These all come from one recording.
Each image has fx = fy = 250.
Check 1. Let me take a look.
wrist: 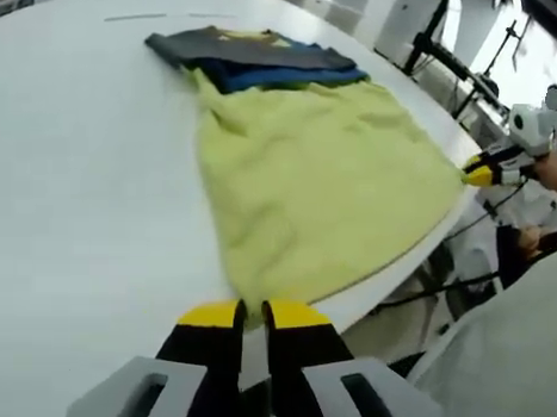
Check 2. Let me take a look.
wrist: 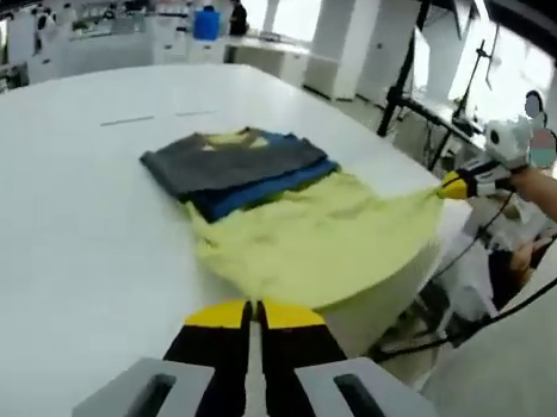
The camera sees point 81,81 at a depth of 62.5 centimeters.
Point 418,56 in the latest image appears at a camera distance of 64.5 centimeters.
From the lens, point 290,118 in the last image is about 65.2 centimeters away.
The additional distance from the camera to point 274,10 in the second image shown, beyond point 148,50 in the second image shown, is 380.2 centimeters.
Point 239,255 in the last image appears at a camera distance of 26.3 centimeters.
